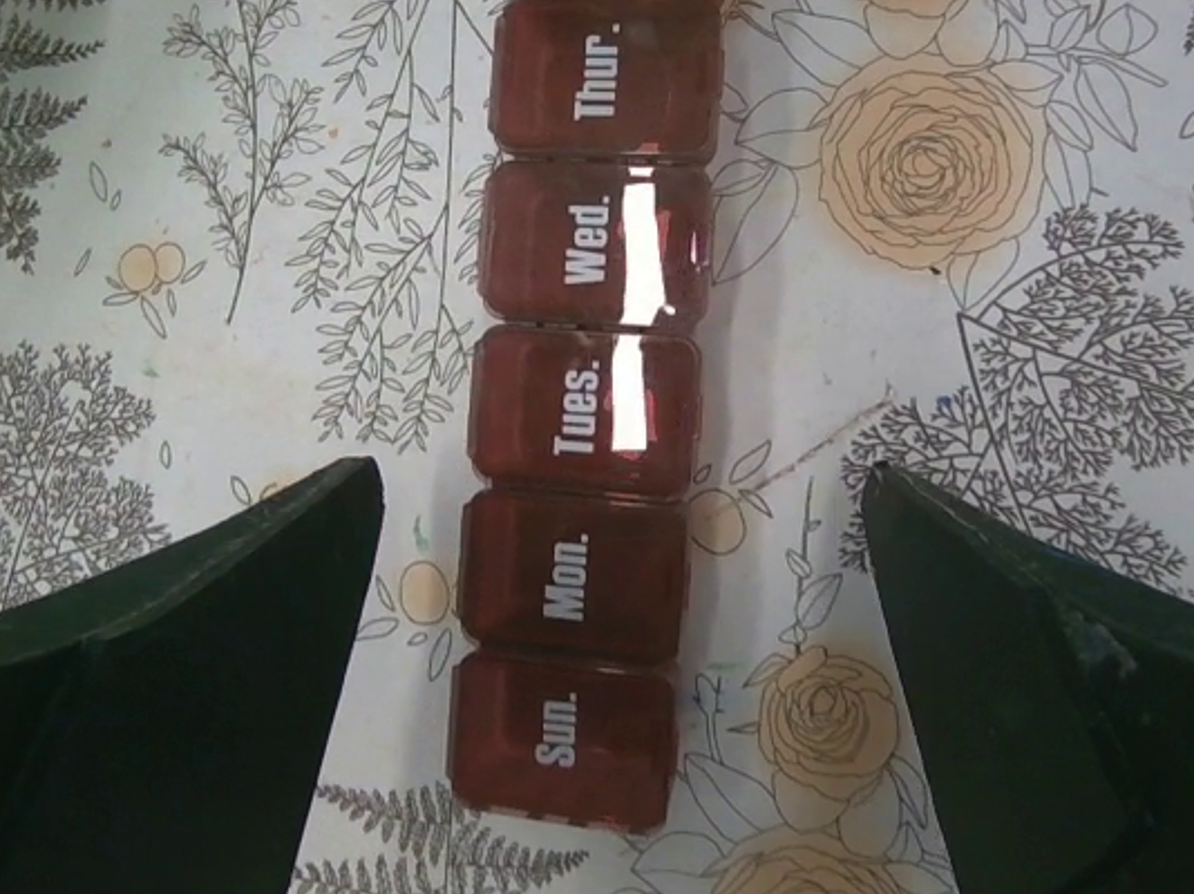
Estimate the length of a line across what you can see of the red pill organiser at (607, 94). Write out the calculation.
True span ≈ 3.3 cm
Edges: (502, 321), (692, 333)
Span in the image = √((692 - 502)² + (333 - 321)²) = 190 px
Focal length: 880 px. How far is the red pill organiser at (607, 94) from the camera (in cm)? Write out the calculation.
Depth = focal length · true span / span in the image = 880 · 3.3 / 190 = 15.3 cm
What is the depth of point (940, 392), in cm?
16.1
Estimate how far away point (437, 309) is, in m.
0.177
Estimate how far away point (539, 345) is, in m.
0.150
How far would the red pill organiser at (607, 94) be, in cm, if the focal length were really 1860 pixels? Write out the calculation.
Depth = focal length · true span / span in the image = 1860 · 3.3 / 190 = 32.3 cm
